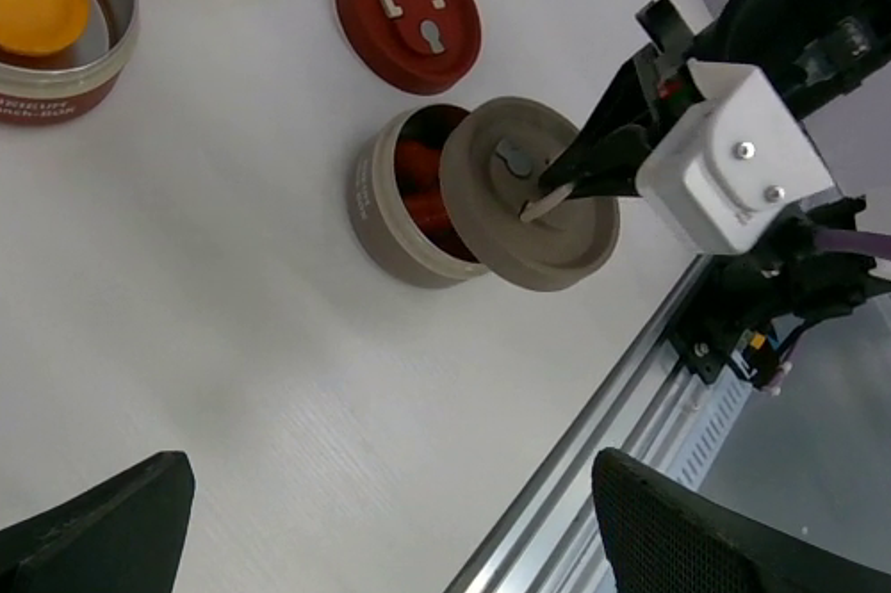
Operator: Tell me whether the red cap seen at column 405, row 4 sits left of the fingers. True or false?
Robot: false
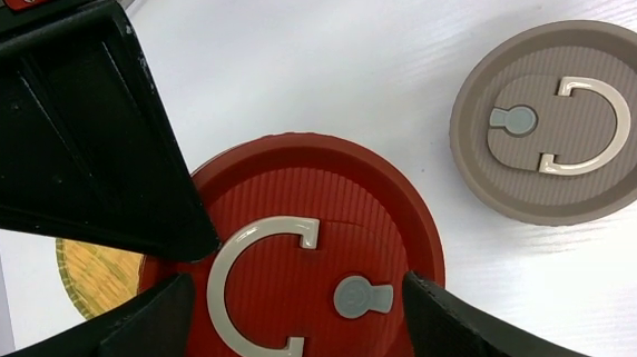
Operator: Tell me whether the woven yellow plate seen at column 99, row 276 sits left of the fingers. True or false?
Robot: true
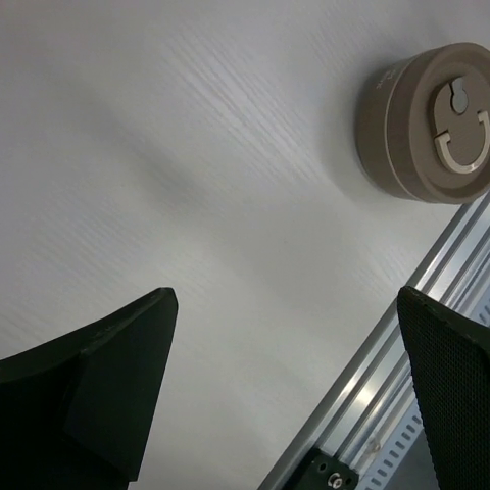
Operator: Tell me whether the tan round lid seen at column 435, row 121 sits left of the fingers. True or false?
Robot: false
